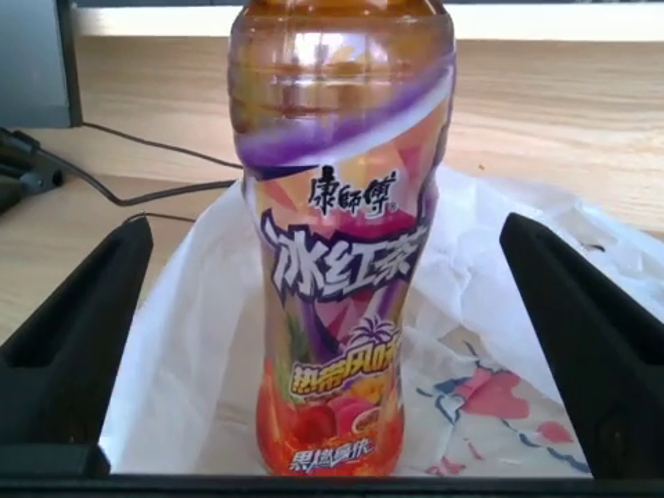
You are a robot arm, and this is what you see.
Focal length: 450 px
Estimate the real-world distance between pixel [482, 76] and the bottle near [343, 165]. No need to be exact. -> Approximately 328 millimeters
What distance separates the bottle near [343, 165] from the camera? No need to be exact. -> Approximately 109 millimeters
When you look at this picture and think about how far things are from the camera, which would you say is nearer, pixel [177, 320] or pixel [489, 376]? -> Pixel [177, 320]
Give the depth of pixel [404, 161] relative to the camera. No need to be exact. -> Approximately 113 millimeters
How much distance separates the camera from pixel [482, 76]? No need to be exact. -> Approximately 389 millimeters
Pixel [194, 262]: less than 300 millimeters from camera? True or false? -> True
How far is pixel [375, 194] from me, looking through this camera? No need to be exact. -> Approximately 115 millimeters
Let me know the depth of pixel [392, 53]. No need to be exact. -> Approximately 103 millimeters
